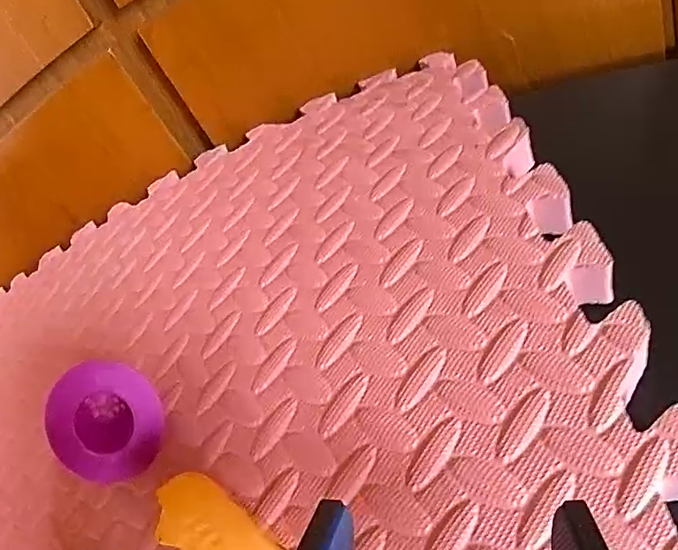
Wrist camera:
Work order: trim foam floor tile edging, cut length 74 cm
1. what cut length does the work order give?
74 cm
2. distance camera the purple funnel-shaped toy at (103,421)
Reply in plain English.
The camera is 22.7 centimetres from the purple funnel-shaped toy at (103,421).
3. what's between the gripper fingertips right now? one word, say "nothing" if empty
nothing
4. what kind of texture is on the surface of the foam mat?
raised oval tread pattern
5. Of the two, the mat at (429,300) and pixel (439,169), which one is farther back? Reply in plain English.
The more distant is pixel (439,169).
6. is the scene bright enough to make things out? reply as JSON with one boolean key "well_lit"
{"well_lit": true}
